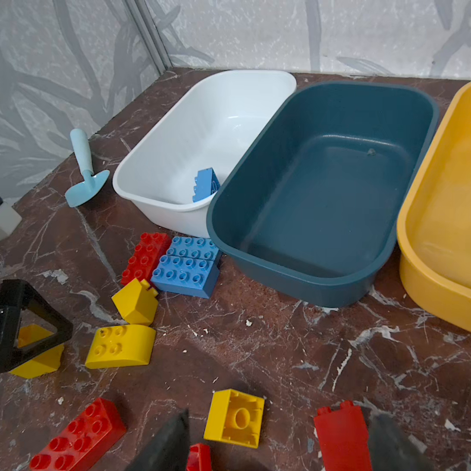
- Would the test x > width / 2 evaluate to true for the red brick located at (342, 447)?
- Yes.
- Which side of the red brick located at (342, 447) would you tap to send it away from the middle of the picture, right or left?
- Left.
